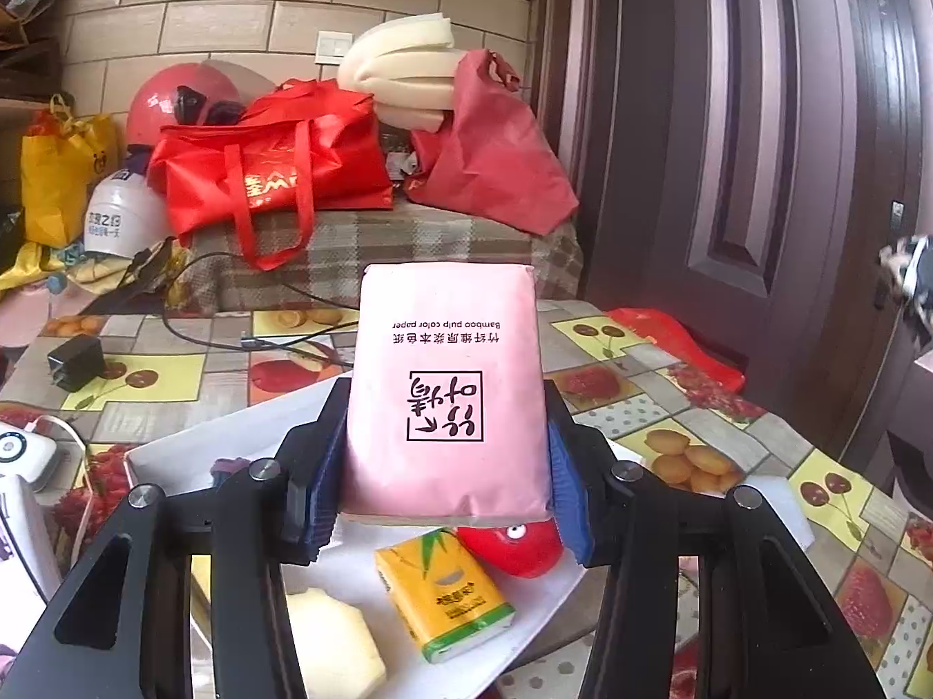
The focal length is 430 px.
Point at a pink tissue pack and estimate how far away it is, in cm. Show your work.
Pixel: (445, 390)
Opposite edges: (351, 394), (543, 394)
Size in pixels = 543 - 351 = 192 px
Physical size ~ 4.5 cm
Depth = focal length * physical size / size in pixels = 430 * 4.5 / 192 = 10.1 cm
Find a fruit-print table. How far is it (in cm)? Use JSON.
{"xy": [690, 432], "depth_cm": 37.3}
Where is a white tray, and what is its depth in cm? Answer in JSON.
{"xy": [172, 459], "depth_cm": 24.0}
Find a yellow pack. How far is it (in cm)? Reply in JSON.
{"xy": [445, 594], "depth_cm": 18.0}
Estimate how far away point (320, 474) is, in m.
0.075
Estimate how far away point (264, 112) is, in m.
0.628
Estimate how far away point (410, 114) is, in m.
0.765
